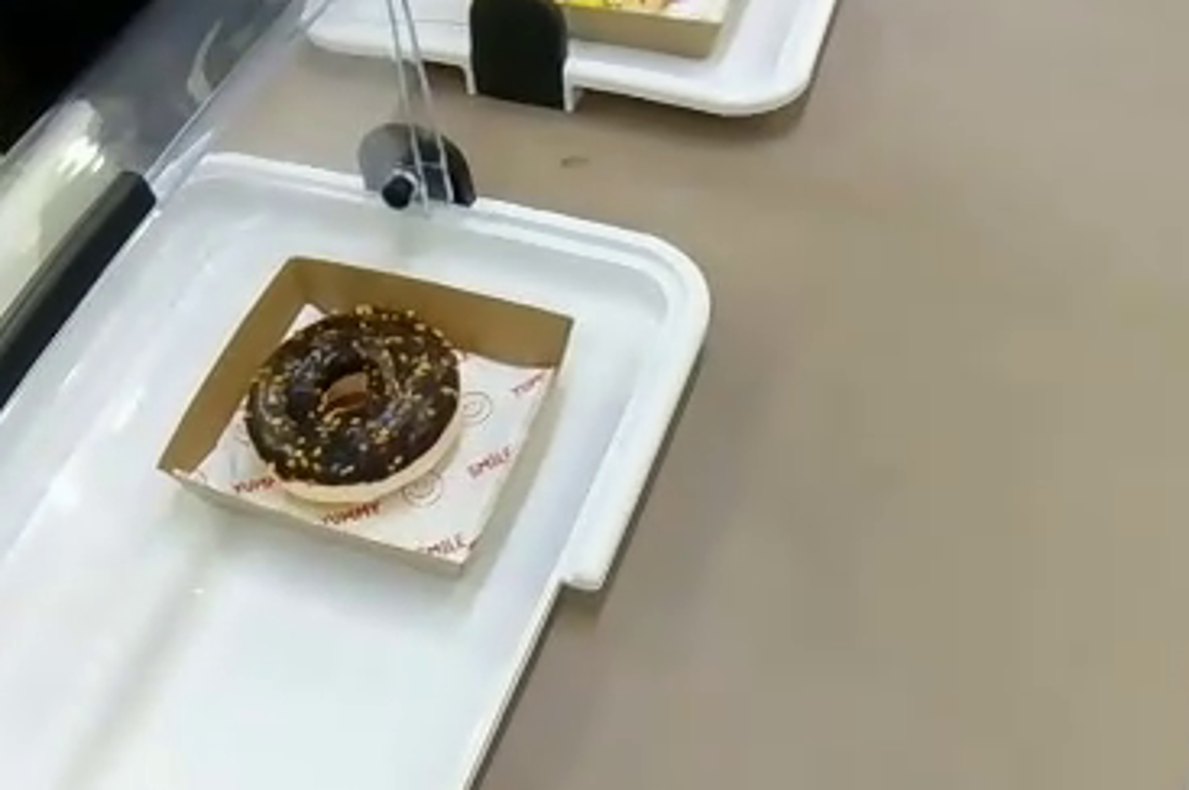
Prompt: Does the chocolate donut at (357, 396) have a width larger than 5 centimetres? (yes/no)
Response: yes

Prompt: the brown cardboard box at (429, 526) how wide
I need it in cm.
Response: 14.4

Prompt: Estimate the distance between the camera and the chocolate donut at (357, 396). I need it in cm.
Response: 49.7

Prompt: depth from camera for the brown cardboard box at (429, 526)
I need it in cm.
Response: 48.2

